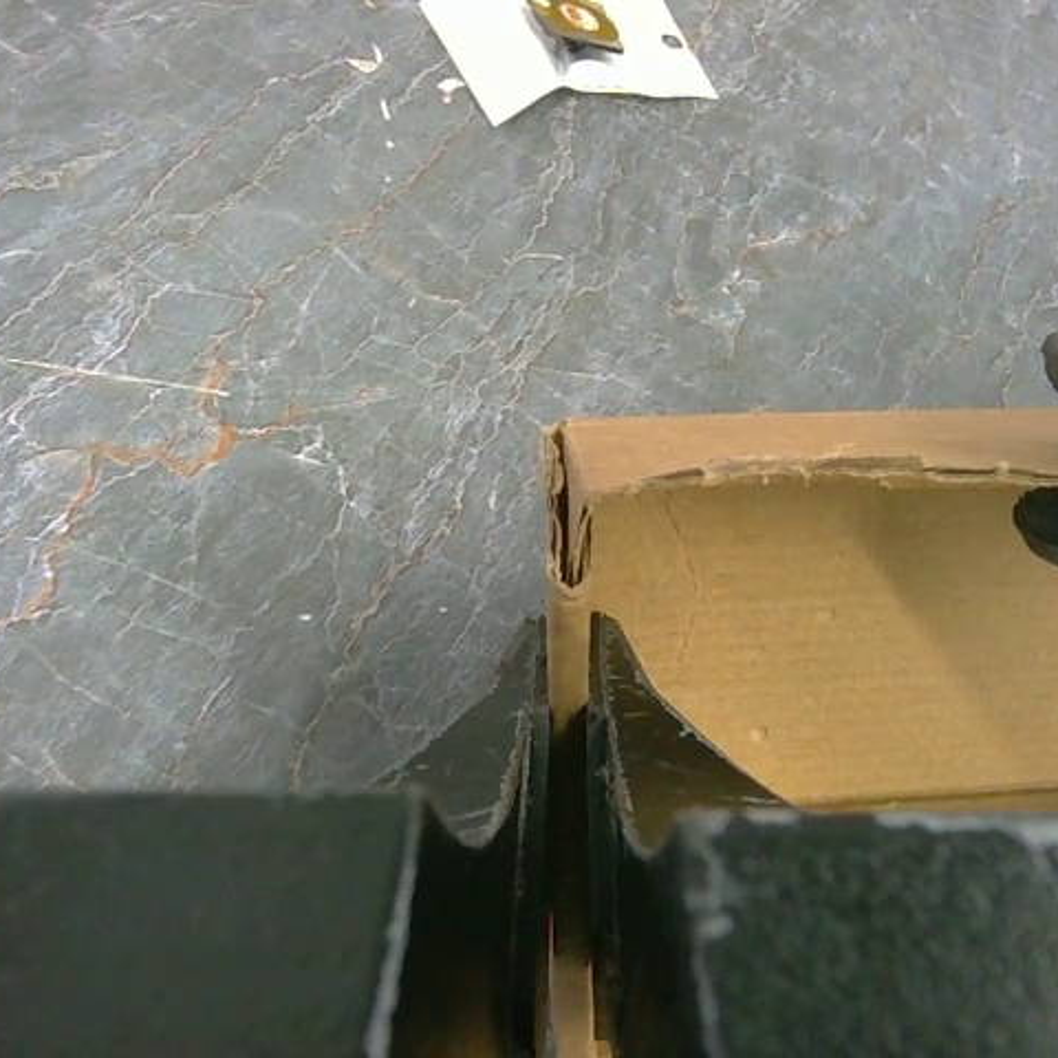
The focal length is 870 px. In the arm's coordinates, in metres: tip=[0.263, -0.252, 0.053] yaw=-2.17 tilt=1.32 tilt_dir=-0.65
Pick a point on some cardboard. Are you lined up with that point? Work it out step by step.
Cardboard: at (823, 583)
Going straight down, the gripper lands at: (570, 644)
Offset right in the image ~ 0.047 m
Offset up in the image ~ 0.014 m
Image right, in the arm's axes = (cos(yaw), sin(yaw)) = (cos(-2.17), sin(-2.17)) = (-0.564, -0.826)
Image up, in the arm's axes = (-sin(yaw), cos(yaw)) = (0.826, -0.564)
Move = offset right * image right + offset up * image up = 0.047 * (-0.564, -0.826) + 0.014 * (0.826, -0.564) = (-0.015, -0.047) m
New position = tip + move = (0.263, -0.252) + (-0.015, -0.047) = (0.248, -0.299) m
Length of the move = sqrt((-0.015)**2 + (-0.047)**2) = 0.049 m
Lined up (within 0.02 m)? 0.049 >= 0.02, so no
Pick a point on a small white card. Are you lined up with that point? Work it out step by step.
Small white card: at (510, 60)
Going straight down, the gripper lands at: (570, 644)
Offset right in the image ~ -0.013 m
Offset up in the image ~ 0.190 m
Image right, in the arm's axes = (cos(yaw), sin(yaw)) = (cos(-2.17), sin(-2.17)) = (-0.564, -0.826)
Image up, in the arm's axes = (-sin(yaw), cos(yaw)) = (0.826, -0.564)
Move = offset right * image right + offset up * image up = -0.013 * (-0.564, -0.826) + 0.190 * (0.826, -0.564) = (0.164, -0.096) m
New position = tip + move = (0.263, -0.252) + (0.164, -0.096) = (0.427, -0.348) m
Length of the move = sqrt(0.164**2 + (-0.096)**2) = 0.190 m
Lined up (within 0.02 m)? 0.190 >= 0.02, so no
